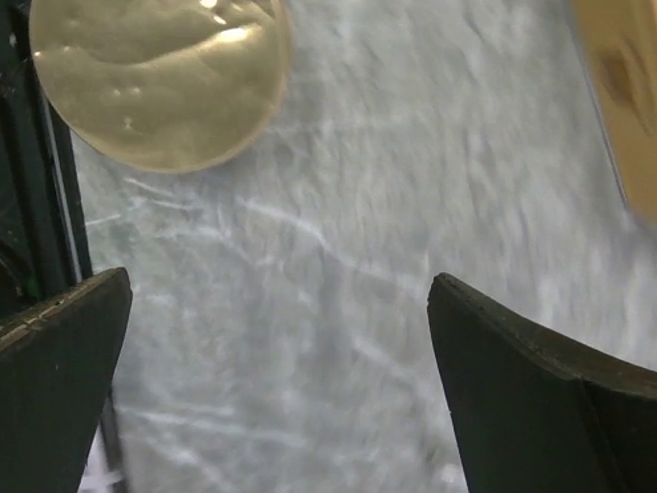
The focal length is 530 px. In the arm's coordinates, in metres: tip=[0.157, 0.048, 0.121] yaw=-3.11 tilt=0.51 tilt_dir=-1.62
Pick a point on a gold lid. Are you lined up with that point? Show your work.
Gold lid: pixel (160, 35)
Spot straight below the gripper: (275, 173)
Error right in the image ≈ -0.035 m
Error up in the image ≈ 0.066 m
Image right, in the arm's axes = (cos(yaw), sin(yaw)) = (cos(-3.11), sin(-3.11)) = (-1.000, -0.032)
Image up, in the arm's axes = (-sin(yaw), cos(yaw)) = (0.032, -1.000)
Move = error right * image right + error up * image up = -0.035 * (-1.000, -0.032) + 0.066 * (0.032, -1.000) = (0.037, -0.065) m
Target = tip + move = (0.157, 0.048) + (0.037, -0.065) = (0.194, -0.017) m
Distance to move = sqrt(0.037^2 + (-0.065)^2) = 0.075 m
Lined up (within 0.02 m)? 0.075 >= 0.02, so no
